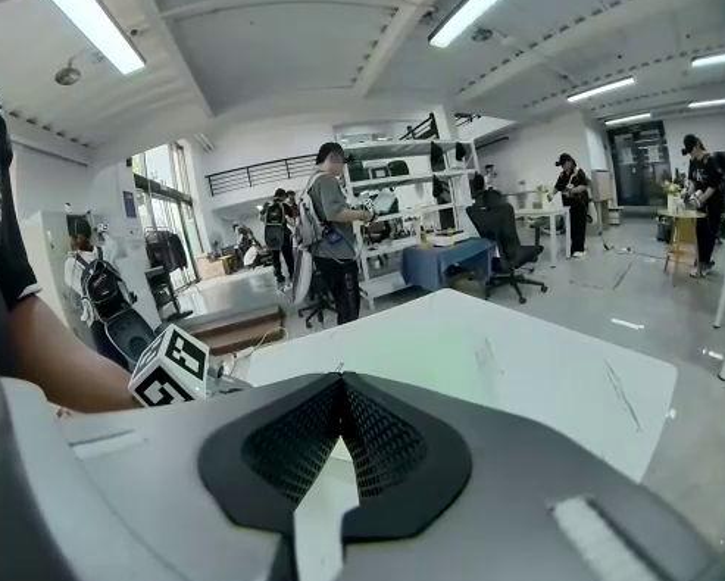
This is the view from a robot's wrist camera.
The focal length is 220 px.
<question>The surface at (222, 75) is how far from the camera?</question>
<answer>4.7 ft</answer>
<question>What's the camera's distance to the surface at (383, 152)?</question>
<answer>8.2 ft</answer>
<question>Where along the depth axis is the surface at (315, 308), counting from the camera?</question>
<answer>9.0 ft</answer>
<question>How much distance separates the camera from the surface at (408, 102)?</question>
<answer>8.7 ft</answer>
<question>The surface at (383, 152) from the surface at (259, 115), distance?</question>
<answer>5.4 ft</answer>
<question>What's the distance to the surface at (259, 115) from the camera position?</question>
<answer>6.8 ft</answer>
<question>What's the range from the camera to the surface at (425, 241)?</question>
<answer>7.5 ft</answer>
